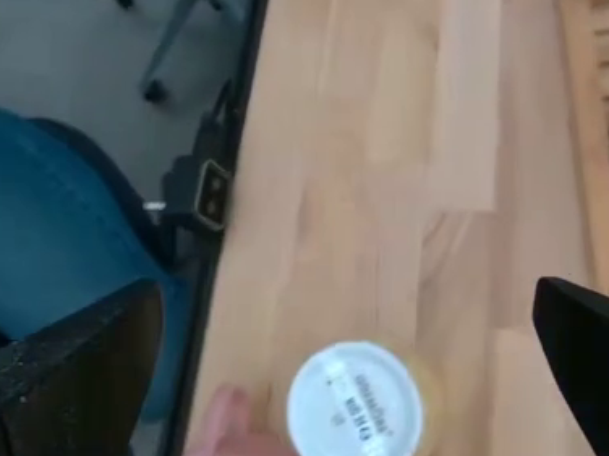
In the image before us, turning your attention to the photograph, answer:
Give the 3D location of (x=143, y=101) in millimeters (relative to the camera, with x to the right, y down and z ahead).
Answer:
(-451, -356, 1448)

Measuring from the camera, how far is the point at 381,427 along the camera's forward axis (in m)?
0.244

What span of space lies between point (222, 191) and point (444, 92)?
7.21 inches

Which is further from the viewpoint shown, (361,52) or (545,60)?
(361,52)

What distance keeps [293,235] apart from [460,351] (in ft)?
0.463

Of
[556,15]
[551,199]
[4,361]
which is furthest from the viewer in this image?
[556,15]

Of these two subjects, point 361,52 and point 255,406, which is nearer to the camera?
point 255,406

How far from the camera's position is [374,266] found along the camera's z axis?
368 millimetres

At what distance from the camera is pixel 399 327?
35.0cm

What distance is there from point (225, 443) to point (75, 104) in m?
1.432

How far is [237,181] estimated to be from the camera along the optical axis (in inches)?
16.35

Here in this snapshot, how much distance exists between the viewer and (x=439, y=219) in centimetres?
36.6

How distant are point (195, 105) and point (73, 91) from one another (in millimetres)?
414

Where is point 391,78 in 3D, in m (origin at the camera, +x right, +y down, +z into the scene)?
(0.068, -0.118, 0.406)

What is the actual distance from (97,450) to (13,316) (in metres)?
0.535

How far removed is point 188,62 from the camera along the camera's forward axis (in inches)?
57.21

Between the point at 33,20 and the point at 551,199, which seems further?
the point at 33,20

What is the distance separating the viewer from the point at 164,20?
1529 mm

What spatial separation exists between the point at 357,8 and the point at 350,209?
0.581ft

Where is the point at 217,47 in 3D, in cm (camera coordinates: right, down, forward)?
(-24.2, -50.6, 144.3)

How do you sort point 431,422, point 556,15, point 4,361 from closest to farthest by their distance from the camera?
point 4,361
point 431,422
point 556,15

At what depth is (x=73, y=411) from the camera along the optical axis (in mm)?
75

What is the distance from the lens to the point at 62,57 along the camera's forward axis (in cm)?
158.2
